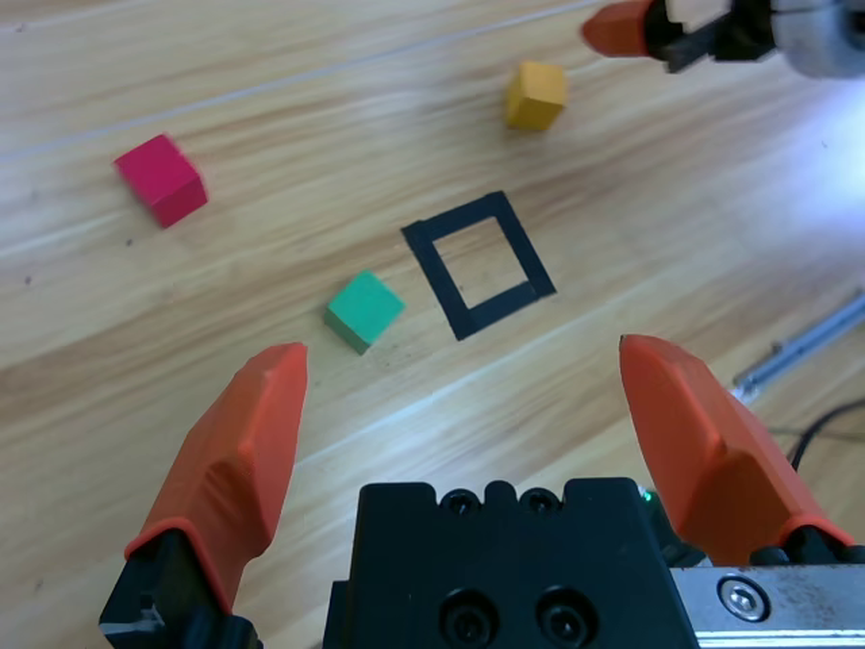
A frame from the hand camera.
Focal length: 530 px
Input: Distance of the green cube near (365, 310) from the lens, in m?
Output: around 0.367 m
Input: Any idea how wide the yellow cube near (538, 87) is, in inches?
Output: around 2.1 in
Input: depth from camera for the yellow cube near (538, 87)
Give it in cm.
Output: around 45.3 cm
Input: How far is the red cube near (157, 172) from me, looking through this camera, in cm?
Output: around 35.3 cm
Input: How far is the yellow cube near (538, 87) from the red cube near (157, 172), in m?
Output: around 0.310 m
